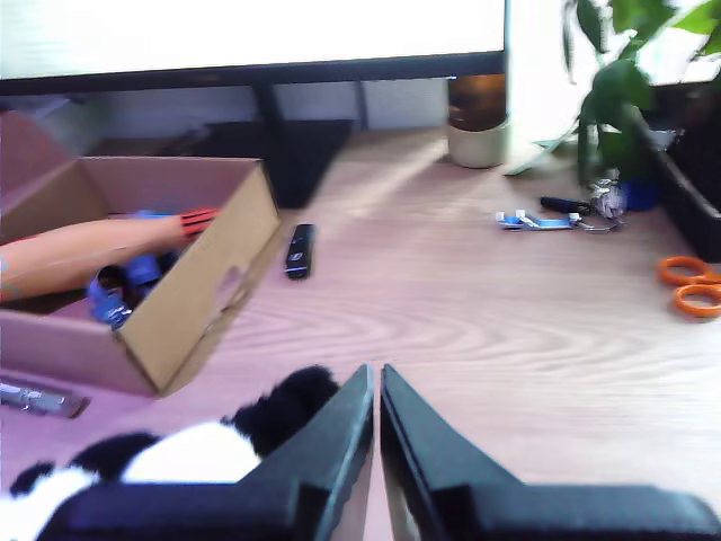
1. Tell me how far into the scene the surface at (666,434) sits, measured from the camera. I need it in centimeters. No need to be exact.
Somewhere near 29 centimeters.
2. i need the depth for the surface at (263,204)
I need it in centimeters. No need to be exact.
Its depth is about 46 centimeters.
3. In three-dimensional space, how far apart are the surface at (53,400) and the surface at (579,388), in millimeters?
Around 353 millimeters, point to point.
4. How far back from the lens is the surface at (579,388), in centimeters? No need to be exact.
I'd estimate 32 centimeters.
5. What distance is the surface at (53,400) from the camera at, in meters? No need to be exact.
Its depth is about 0.36 meters.
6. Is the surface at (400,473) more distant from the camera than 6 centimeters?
yes
